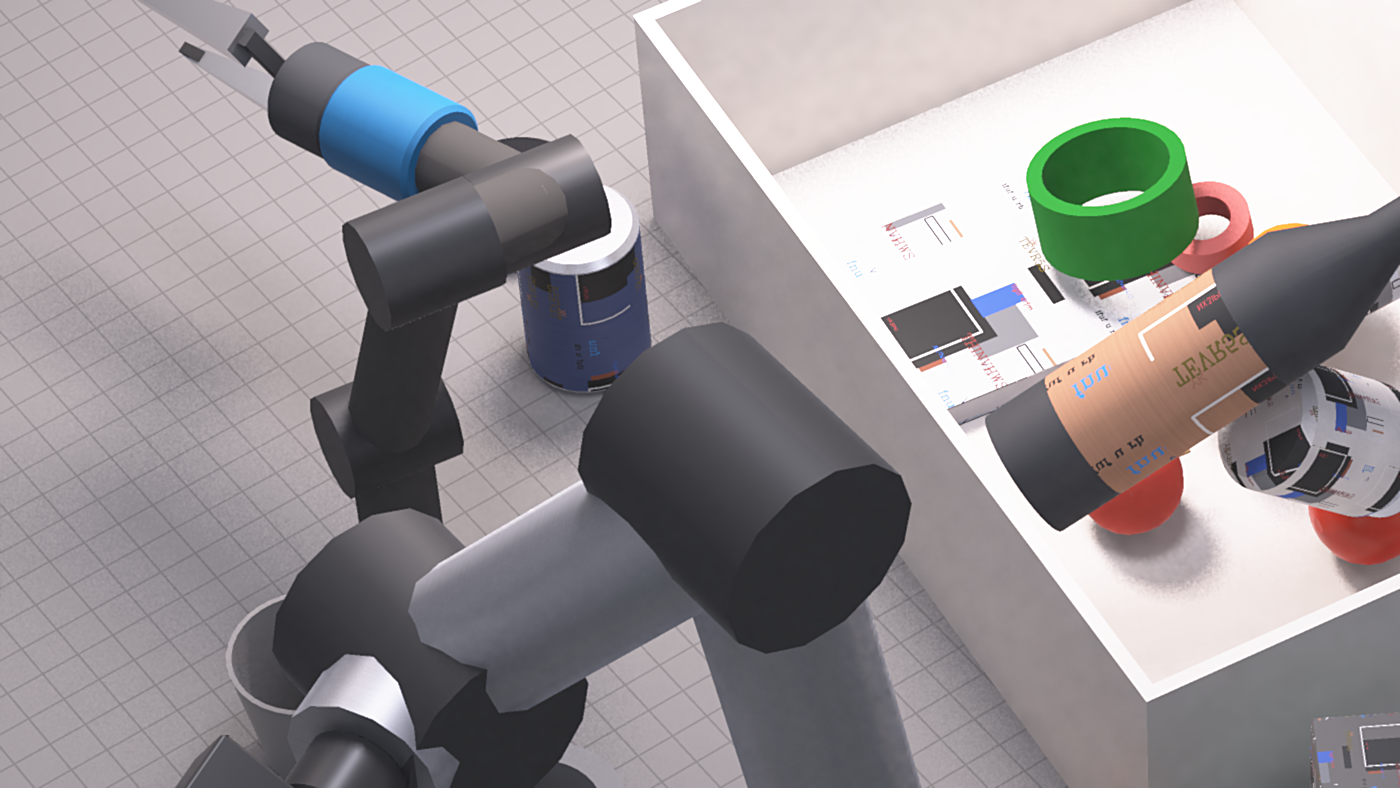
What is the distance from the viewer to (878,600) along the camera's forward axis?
375.6 centimetres

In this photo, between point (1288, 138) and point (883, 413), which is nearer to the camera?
point (883, 413)

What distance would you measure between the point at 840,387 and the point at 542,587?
634 mm

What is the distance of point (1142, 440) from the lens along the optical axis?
3.574 metres

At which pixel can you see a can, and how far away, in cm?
(588, 307), 381.9 cm

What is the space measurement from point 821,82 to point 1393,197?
1.145ft

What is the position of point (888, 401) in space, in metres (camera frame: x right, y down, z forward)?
(0.105, 0.004, 3.684)

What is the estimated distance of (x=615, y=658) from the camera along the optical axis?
10.443ft

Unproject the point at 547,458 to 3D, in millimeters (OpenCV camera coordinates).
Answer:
(-89, 38, 3845)

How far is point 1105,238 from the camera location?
382.1 cm

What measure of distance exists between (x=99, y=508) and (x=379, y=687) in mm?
674

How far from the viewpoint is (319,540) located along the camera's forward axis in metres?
3.814

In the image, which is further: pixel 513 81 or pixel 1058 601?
pixel 513 81

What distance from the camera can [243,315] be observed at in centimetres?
393.8

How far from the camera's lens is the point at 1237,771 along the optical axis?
3.557 m

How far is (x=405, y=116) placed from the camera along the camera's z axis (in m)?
3.678

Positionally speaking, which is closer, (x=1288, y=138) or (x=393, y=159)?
(x=393, y=159)

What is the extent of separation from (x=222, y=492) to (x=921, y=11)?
0.513 metres
